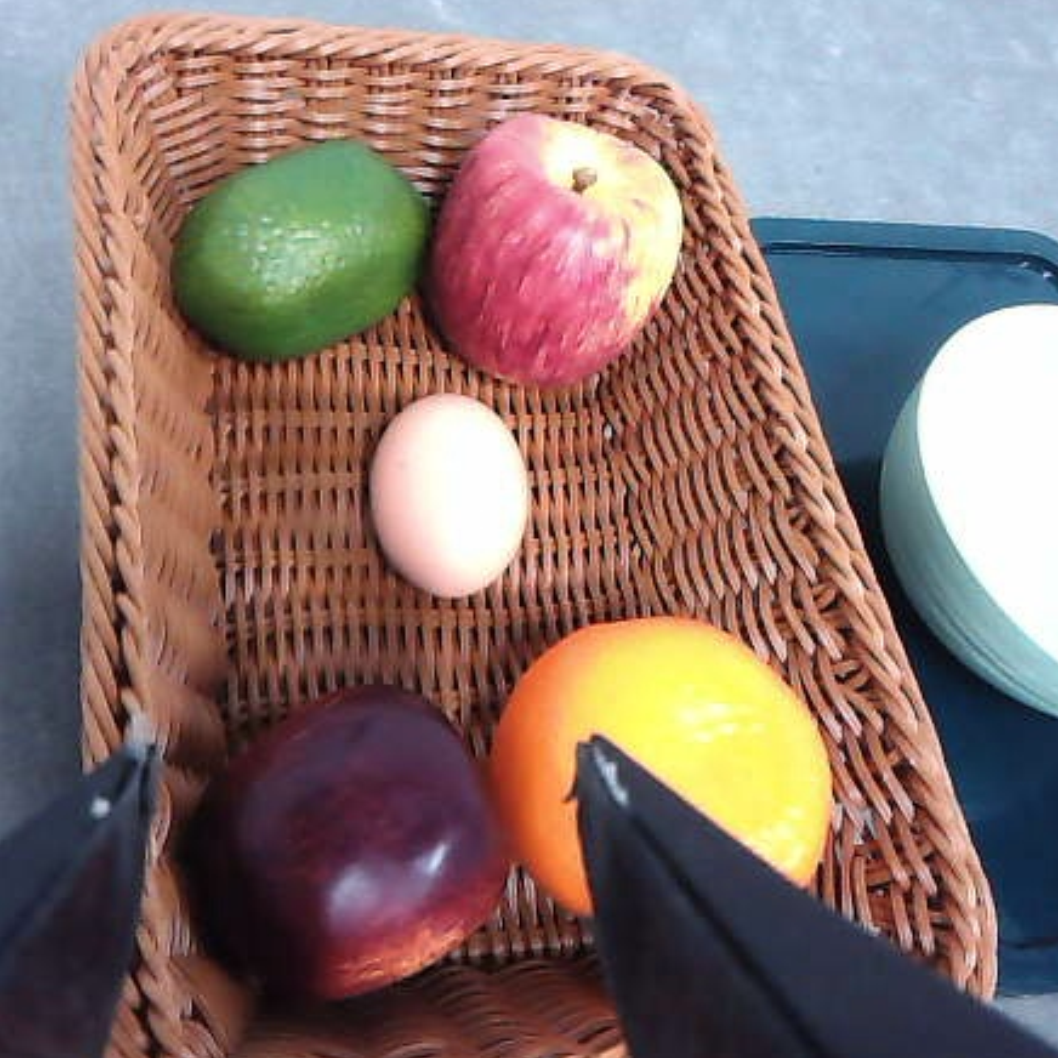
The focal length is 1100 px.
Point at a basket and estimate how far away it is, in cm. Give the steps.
Pixel: (243, 595)
Edges: (81, 558), (860, 541)
Apparent size = √((860 − 81)² + (558 − 541)²) = 779 px
Real size ≈ 19.8 cm
Distance = focal length × real size ÷ apparent size = 1100 × 19.8 ÷ 779 = 28.0 cm
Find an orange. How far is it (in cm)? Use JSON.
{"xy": [670, 690], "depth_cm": 25.0}
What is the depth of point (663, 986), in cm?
9.7
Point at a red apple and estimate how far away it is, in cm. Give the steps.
Pixel: (564, 224)
Edges: (511, 379), (594, 131)
Apparent size = √((594 − 511)² + (379 − 131)²) = 262 px
Real size ≈ 7.5 cm
Distance = focal length × real size ÷ apparent size = 1100 × 7.5 ÷ 262 = 31.5 cm
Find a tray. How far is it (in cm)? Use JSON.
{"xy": [874, 292], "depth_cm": 42.4}
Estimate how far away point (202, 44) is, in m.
0.325
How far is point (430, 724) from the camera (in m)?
0.239
